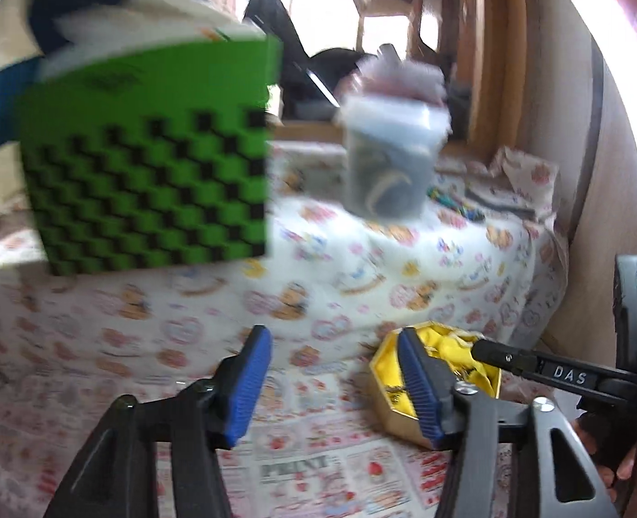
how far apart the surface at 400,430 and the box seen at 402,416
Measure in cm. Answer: The 3D distance between the surface at 400,430 and the box seen at 402,416 comes to 2.2 cm.
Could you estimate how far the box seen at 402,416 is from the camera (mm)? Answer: The box seen at 402,416 sits 185 mm from the camera.
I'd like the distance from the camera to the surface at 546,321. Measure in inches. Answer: From where the picture was taken, the surface at 546,321 is about 12.7 in away.
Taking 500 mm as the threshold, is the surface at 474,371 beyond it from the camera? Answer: no
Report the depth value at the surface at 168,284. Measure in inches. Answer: The range from the camera to the surface at 168,284 is 7.5 in.
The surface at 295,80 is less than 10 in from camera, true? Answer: no
